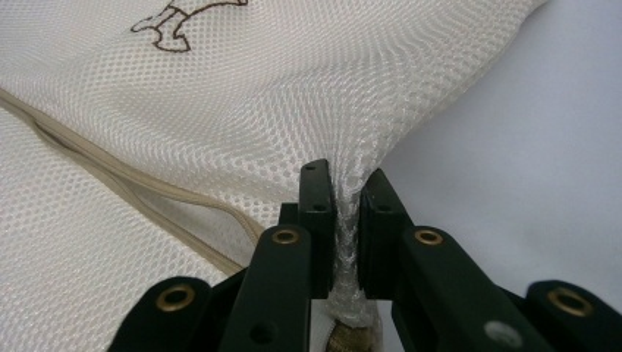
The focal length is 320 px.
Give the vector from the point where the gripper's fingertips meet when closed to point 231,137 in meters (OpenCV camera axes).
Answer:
(-0.045, -0.026, 0.033)

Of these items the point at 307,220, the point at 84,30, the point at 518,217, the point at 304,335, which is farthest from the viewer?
the point at 84,30

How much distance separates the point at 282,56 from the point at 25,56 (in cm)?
19.1

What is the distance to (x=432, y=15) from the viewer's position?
152 mm

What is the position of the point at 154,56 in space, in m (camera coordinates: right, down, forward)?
(-0.093, -0.073, 0.191)

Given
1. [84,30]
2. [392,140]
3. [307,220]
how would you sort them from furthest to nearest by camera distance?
[84,30] > [392,140] > [307,220]

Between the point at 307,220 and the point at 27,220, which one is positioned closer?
the point at 307,220

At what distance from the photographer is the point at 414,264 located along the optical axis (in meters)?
0.062

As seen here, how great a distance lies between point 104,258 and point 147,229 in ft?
0.071

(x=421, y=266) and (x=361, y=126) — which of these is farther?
(x=361, y=126)

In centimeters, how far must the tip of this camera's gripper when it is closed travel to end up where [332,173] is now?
1.4

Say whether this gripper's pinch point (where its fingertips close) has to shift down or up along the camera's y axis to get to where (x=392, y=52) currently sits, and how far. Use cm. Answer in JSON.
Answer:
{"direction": "up", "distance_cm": 6.2}

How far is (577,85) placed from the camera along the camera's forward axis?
159 mm

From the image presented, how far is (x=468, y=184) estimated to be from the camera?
146mm

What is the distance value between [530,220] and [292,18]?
6.49 inches

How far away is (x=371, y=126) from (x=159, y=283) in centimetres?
7.4

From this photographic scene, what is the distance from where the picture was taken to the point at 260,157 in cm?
12.8

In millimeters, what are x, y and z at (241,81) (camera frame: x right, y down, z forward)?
(-39, -54, 181)

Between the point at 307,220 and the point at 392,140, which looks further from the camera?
the point at 392,140

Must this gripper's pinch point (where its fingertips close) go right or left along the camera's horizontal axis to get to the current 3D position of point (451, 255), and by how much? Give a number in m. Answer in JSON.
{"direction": "right", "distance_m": 0.019}

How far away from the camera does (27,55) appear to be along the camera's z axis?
22.5 centimetres

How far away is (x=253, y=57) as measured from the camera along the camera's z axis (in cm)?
18.8

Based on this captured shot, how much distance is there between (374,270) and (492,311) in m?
0.031

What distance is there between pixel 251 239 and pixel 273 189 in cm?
2.0

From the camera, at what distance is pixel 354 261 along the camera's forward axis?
8.8 centimetres

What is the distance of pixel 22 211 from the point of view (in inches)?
6.53

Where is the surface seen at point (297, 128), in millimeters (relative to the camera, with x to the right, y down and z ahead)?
(-5, -20, 128)
